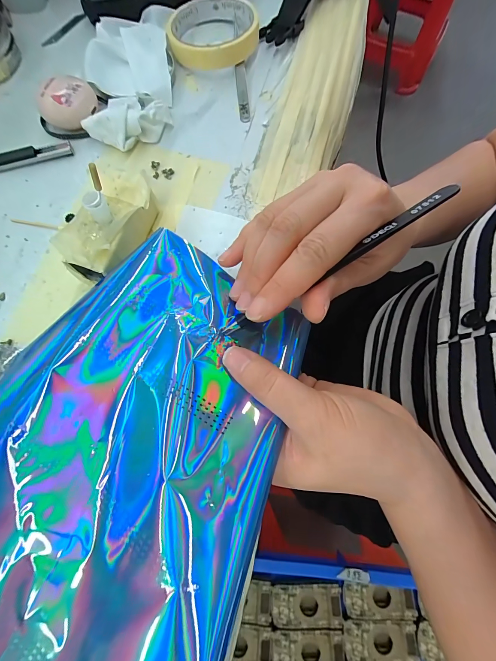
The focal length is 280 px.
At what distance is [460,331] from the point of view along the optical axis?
181 millimetres

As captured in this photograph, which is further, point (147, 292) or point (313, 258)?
point (147, 292)

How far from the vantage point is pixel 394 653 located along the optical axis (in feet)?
1.21

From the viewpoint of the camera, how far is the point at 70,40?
284 mm

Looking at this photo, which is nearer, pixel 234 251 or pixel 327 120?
pixel 234 251

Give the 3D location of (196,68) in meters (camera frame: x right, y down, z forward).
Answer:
(-0.051, -0.255, 0.274)

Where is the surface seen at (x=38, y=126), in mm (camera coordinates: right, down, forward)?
(-188, -183, 248)

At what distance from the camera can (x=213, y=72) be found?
273 millimetres

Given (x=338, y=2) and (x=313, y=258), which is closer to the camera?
(x=313, y=258)

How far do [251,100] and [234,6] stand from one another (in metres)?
0.11

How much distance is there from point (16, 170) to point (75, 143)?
0.176ft

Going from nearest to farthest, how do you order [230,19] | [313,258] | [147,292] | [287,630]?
[313,258] < [147,292] < [230,19] < [287,630]

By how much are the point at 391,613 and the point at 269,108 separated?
2.109 ft

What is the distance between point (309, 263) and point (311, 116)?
20.9cm

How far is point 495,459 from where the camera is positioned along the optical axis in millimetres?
144

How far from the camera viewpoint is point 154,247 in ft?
0.57

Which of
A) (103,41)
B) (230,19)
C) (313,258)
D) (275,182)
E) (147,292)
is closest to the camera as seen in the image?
(313,258)

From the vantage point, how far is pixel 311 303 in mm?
143

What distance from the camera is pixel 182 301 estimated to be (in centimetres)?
16.5

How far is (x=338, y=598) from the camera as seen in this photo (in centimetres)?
38.1

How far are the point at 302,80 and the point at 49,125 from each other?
0.769ft

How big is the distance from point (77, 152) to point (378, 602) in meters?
0.66

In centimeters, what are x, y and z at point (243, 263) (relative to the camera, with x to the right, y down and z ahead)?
(-0.3, -4.0, 16.4)
